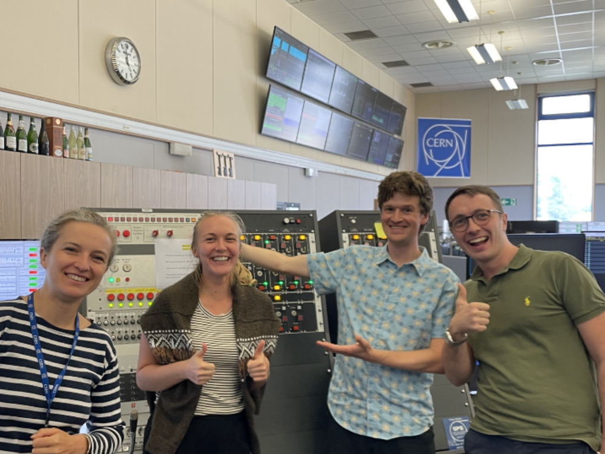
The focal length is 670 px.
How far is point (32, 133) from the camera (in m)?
4.340
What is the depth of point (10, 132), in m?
4.148
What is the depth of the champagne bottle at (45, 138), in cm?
452.7
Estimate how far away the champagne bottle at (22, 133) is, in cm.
426.6
